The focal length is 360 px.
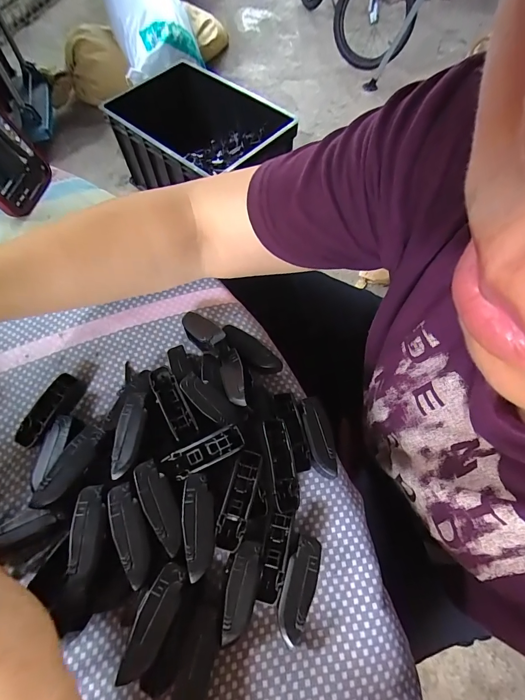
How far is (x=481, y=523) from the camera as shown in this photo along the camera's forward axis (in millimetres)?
210

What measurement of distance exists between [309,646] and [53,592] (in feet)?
0.487

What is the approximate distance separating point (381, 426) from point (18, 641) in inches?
11.17

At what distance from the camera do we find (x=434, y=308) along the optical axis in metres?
0.237

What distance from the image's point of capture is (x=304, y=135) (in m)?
1.762

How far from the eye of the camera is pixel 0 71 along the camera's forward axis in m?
1.549

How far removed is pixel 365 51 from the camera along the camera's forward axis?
6.344 ft

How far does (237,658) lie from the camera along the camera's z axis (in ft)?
0.665

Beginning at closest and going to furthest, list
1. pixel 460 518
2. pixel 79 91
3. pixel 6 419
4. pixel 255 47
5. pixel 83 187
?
pixel 460 518
pixel 6 419
pixel 83 187
pixel 79 91
pixel 255 47

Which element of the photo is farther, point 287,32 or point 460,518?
point 287,32

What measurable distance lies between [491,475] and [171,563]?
190 mm

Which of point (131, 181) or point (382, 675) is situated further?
point (131, 181)

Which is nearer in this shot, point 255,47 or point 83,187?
point 83,187

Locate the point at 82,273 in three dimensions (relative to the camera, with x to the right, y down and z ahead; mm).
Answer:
(-126, -54, 252)

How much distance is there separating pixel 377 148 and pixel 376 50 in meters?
2.383

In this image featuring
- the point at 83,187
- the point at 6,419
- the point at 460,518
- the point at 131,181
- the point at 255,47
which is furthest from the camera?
the point at 255,47

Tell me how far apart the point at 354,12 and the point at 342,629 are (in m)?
2.525

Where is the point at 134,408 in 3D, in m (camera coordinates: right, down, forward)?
(-0.084, 0.039, 0.236)

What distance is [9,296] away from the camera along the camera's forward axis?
236 millimetres

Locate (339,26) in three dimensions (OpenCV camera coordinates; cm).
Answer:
(40.0, -167.4, 186.0)

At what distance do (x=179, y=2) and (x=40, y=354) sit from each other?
8.437 feet

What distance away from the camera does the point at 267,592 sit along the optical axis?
208 mm

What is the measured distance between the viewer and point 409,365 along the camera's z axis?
10.49 inches
